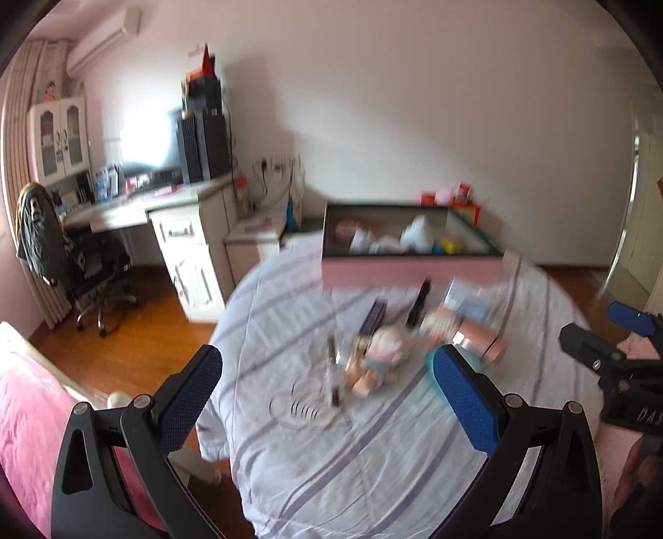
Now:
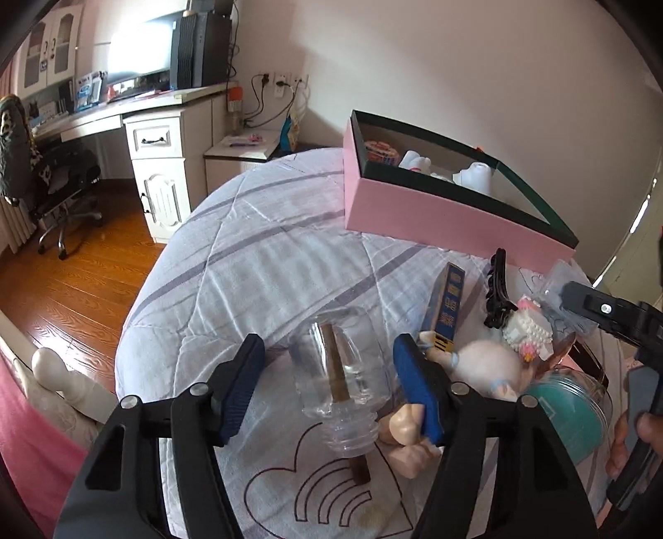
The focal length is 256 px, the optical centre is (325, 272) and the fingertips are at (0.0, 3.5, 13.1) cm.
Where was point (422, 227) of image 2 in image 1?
[368, 278]
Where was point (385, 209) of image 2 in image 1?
[343, 273]
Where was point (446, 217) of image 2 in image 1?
[385, 268]
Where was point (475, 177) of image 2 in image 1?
[414, 231]
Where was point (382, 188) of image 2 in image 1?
[338, 262]
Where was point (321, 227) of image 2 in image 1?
[308, 290]
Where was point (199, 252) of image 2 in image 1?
[244, 312]
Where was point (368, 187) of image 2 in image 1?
[327, 264]
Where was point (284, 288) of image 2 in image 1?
[288, 323]
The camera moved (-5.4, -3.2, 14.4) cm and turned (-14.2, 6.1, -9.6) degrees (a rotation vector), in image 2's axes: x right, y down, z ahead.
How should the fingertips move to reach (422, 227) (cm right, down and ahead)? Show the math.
Same point in image 1: (368, 278)
Lens distortion: too large to triangulate
Depth by eye ~ 19.6 cm
Right of the camera ~ 8.0 cm
Down from the camera ~ -3.7 cm
Offset = (right, down, depth) - fingertips = (8.0, -3.7, 19.6) - (0.0, 3.5, 13.1) = (8.0, -7.2, 6.5) cm
If I closed now, would that point be between the fingertips? no
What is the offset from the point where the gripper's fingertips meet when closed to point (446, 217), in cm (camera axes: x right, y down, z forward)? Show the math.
Same point in image 1: (385, 268)
Lens distortion: too large to triangulate
Depth by eye ~ 18.7 cm
Right of the camera ~ 9.8 cm
Down from the camera ~ -4.5 cm
Offset = (right, down, depth) - fingertips = (9.8, -4.5, 18.7) - (0.0, 3.5, 13.1) = (9.8, -8.0, 5.6) cm
If I closed now, would that point be between the fingertips? no
